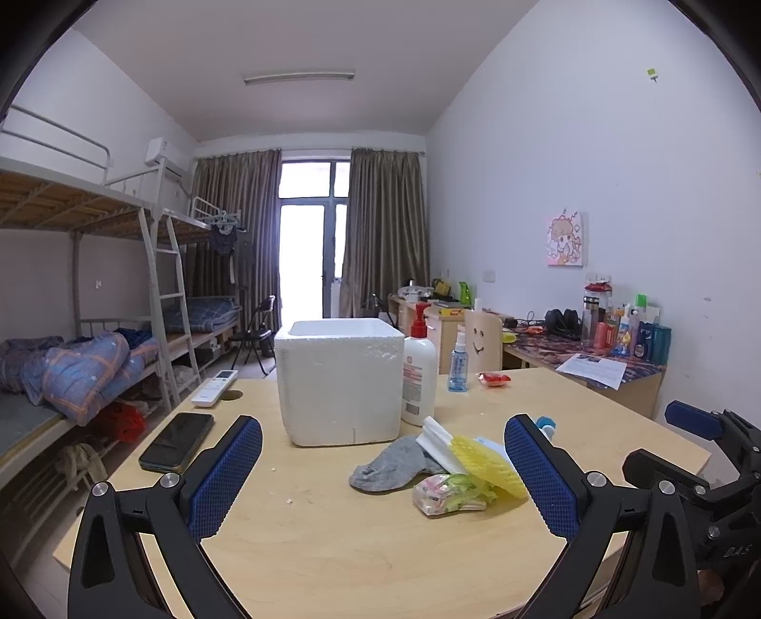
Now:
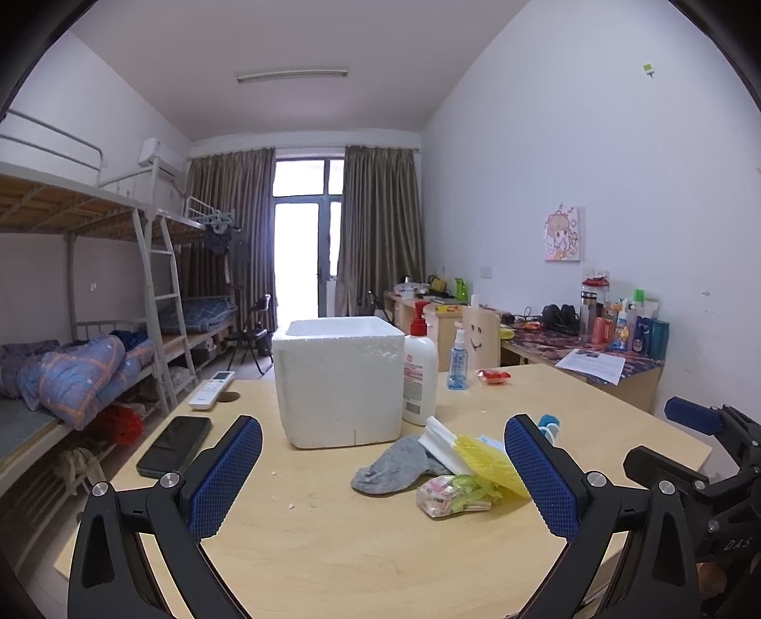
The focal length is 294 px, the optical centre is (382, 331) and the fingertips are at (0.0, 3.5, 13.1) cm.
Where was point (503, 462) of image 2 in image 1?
[497, 463]
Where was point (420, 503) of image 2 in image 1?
[416, 501]
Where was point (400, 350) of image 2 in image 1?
[400, 351]
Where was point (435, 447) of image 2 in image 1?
[432, 447]
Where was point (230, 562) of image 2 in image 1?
[222, 556]
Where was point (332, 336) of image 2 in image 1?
[333, 337]
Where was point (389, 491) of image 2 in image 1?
[386, 489]
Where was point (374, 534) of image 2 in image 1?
[368, 530]
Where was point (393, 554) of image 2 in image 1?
[385, 550]
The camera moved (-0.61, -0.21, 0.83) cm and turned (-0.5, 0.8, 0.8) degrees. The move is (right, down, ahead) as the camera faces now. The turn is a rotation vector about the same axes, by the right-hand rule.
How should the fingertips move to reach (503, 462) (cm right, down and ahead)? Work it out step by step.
In image 1: (497, 463)
Lens distortion: too large to triangulate
Estimated depth ~ 24.6 cm
Right of the camera ~ 11.6 cm
Down from the camera ~ 12.6 cm
Offset = (right, down, depth) - fingertips = (11.6, 12.6, 24.6) - (0.0, 3.5, 13.1) = (11.6, 9.1, 11.5) cm
If I closed now, would that point be between the fingertips? no
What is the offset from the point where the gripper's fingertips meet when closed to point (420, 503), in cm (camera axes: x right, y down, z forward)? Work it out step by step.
In image 1: (416, 501)
Lens distortion: too large to triangulate
Estimated depth ~ 27.4 cm
Right of the camera ~ 4.0 cm
Down from the camera ~ 18.3 cm
Offset = (right, down, depth) - fingertips = (4.0, 18.3, 27.4) - (0.0, 3.5, 13.1) = (4.0, 14.8, 14.3) cm
If I closed now, would that point be between the fingertips? no
